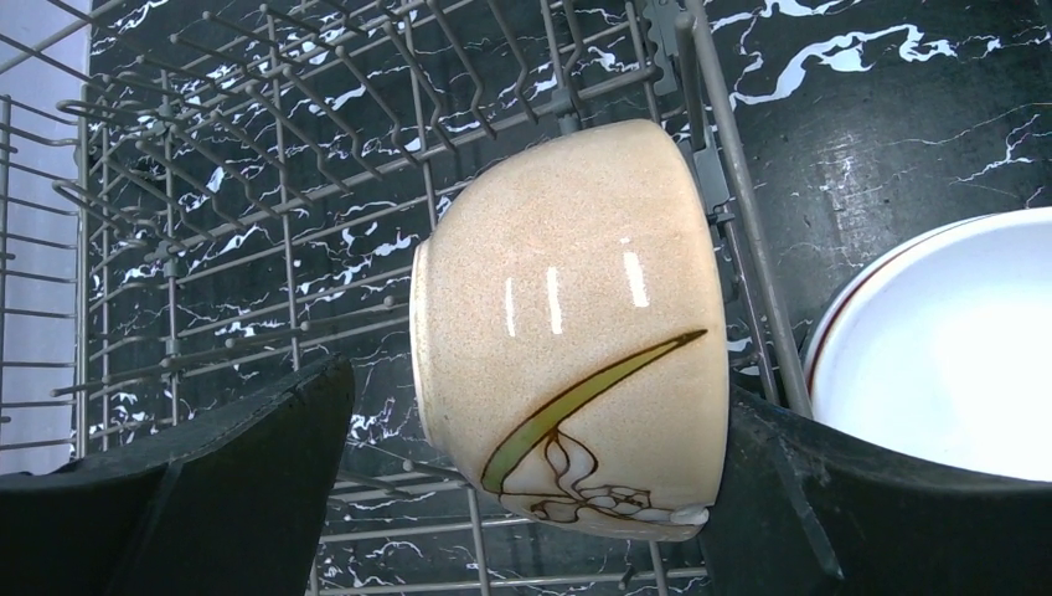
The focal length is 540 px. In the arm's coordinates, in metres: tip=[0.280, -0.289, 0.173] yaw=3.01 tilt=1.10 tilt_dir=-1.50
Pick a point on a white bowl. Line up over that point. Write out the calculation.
White bowl: at (926, 356)
Going straight down, the gripper lands at: (507, 366)
Offset right in the picture ~ 0.110 m
Offset up in the picture ~ 0.004 m
Picture right, in the arm's axes = (cos(yaw), sin(yaw)) = (cos(3.01), sin(3.01)) = (-0.991, 0.131)
Picture up, in the arm's axes = (-sin(yaw), cos(yaw)) = (-0.131, -0.991)
Move = offset right * picture right + offset up * picture up = 0.110 * (-0.991, 0.131) + 0.004 * (-0.131, -0.991) = (-0.110, 0.010) m
Goal = tip + move = (0.280, -0.289) + (-0.110, 0.010) = (0.170, -0.279) m
Length of the move = sqrt((-0.110)**2 + 0.010**2) = 0.110 m
Lined up already (within 0.02 m)? 0.110 >= 0.02, so no
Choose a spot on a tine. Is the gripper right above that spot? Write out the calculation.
Tine: at (400, 145)
Going straight down, the gripper lands at: (507, 366)
Offset right in the picture ~ -0.137 m
Offset up in the picture ~ 0.160 m
Picture right, in the arm's axes = (cos(yaw), sin(yaw)) = (cos(3.01), sin(3.01)) = (-0.991, 0.131)
Picture up, in the arm's axes = (-sin(yaw), cos(yaw)) = (-0.131, -0.991)
Move = offset right * picture right + offset up * picture up = -0.137 * (-0.991, 0.131) + 0.160 * (-0.131, -0.991) = (0.115, -0.177) m
Goal = tip + move = (0.280, -0.289) + (0.115, -0.177) = (0.395, -0.466) m
Length of the move = sqrt(0.115**2 + (-0.177)**2) = 0.211 m
Lined up (within 0.02 m)? 0.211 >= 0.02, so no
